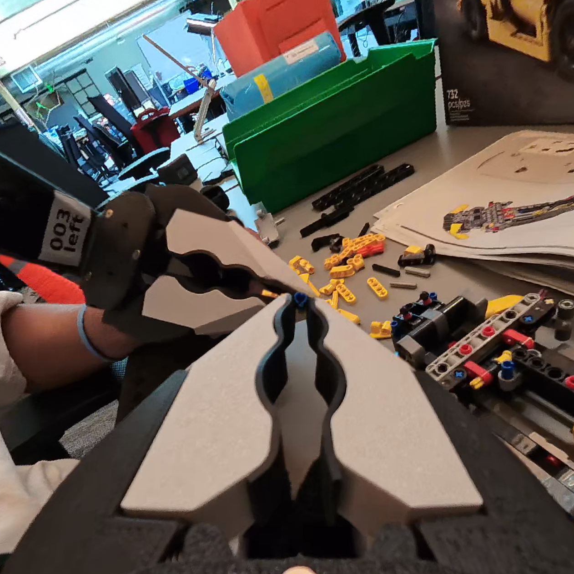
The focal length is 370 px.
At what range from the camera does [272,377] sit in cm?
10.0

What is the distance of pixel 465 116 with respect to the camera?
1.640ft

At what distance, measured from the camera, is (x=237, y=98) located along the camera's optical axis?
3.841ft

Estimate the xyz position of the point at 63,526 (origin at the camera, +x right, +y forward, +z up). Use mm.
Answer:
(-37, 58, -40)

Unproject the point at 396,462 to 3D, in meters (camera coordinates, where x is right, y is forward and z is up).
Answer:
(0.022, 0.066, -0.034)

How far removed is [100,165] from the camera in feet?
16.231

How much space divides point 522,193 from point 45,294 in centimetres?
265.2

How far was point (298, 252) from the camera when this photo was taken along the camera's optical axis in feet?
1.382

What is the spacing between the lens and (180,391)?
88 millimetres

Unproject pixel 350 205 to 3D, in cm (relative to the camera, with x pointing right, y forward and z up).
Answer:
(7.7, 44.8, 9.2)

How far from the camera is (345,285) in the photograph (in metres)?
0.331

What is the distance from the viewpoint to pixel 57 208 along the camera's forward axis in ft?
0.709

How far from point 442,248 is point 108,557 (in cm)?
30.5

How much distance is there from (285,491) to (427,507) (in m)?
0.157

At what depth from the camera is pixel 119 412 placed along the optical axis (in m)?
0.286

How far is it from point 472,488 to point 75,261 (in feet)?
0.808
